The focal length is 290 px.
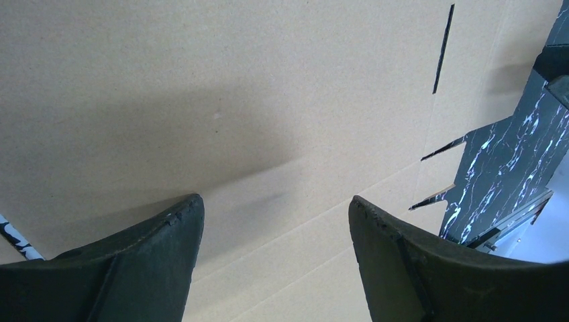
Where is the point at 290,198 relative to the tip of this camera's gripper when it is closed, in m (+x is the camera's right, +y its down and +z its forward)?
(0.010, 0.005, 0.037)

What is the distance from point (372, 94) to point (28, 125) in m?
0.168

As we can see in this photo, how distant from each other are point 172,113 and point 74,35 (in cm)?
4.2

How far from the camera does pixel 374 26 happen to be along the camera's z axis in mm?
156

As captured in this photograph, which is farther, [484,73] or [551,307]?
[484,73]

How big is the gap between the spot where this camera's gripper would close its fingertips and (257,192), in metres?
0.022

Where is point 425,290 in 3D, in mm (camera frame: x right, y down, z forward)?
(36, 31, 71)

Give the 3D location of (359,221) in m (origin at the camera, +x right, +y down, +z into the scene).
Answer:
(0.035, 0.025, 0.128)

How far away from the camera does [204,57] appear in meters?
0.118

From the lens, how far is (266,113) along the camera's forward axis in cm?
14.7

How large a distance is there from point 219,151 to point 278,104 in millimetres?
38

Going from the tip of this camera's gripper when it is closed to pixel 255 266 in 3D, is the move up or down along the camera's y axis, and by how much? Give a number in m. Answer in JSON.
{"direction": "down", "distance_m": 0.053}

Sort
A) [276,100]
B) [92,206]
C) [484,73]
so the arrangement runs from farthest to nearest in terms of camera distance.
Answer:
[484,73] → [276,100] → [92,206]

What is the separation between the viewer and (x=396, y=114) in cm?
20.2

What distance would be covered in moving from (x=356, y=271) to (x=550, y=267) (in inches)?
10.42

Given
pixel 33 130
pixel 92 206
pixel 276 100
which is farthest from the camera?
pixel 276 100

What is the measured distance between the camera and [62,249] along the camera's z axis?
0.125 m

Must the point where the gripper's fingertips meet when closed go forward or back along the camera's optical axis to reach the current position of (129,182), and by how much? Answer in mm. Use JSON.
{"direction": "back", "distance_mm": 23}

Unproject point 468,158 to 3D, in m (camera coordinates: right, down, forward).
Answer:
(0.200, -0.006, 0.304)

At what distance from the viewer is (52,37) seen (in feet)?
0.300

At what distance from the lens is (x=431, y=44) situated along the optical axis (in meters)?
0.187

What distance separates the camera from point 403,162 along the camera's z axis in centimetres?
23.6

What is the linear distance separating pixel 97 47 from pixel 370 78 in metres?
0.139

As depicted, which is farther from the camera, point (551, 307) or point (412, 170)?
point (412, 170)

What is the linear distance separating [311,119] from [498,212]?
0.470 m

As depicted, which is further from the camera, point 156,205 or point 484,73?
point 484,73

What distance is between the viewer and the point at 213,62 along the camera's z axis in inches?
4.78
